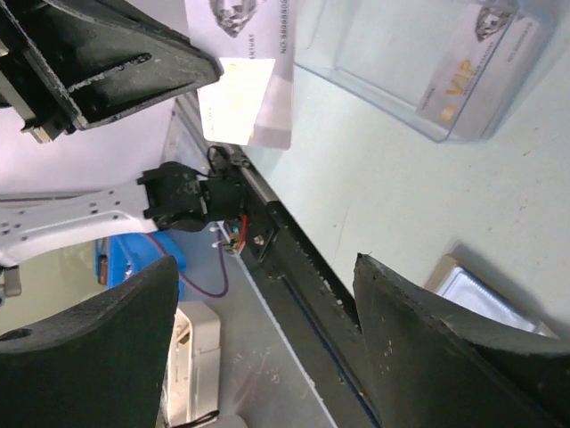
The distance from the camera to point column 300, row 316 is 49.6cm.
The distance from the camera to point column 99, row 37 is 18.8cm.
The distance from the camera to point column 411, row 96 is 35.8cm.
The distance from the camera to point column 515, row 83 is 27.7cm.
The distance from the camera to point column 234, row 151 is 61.0cm.
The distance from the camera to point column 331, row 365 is 45.8cm.
